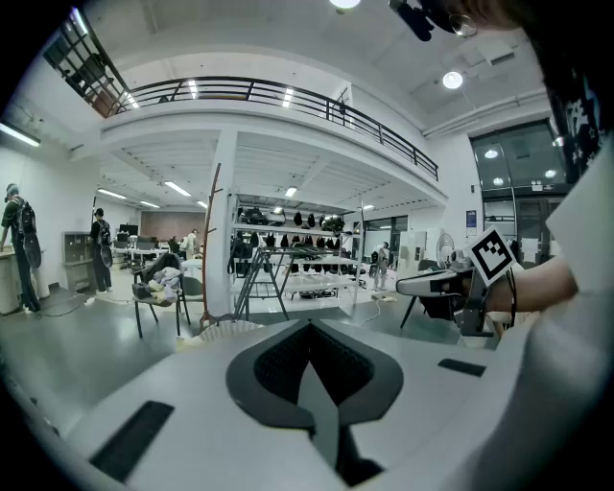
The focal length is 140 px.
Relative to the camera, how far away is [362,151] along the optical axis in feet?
7.10

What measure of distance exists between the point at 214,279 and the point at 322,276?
179.2 cm

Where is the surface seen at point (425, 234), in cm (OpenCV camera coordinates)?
(366.2, -37.0, 376.1)

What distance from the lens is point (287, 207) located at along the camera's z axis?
8.202ft

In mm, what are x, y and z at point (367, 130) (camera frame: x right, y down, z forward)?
(1321, -2516, 2527)

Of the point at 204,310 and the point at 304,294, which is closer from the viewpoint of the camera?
the point at 204,310

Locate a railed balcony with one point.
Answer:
(287, 94)

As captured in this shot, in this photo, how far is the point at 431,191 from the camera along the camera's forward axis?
2.99m

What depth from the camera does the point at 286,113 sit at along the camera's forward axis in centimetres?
160.9

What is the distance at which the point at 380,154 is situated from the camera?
2.30 m

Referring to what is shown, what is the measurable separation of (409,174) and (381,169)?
95.4 centimetres

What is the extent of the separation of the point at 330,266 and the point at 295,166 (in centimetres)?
228.0

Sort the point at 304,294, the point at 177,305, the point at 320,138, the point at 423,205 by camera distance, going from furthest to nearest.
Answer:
the point at 423,205 > the point at 304,294 > the point at 320,138 > the point at 177,305

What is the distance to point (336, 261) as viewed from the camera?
216.1cm

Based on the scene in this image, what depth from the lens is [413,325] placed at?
4.716 feet

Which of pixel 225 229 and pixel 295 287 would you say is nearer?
pixel 225 229

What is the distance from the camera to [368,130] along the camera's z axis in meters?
2.53

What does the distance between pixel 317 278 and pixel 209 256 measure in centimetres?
171.3

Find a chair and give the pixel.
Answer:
(169, 262)
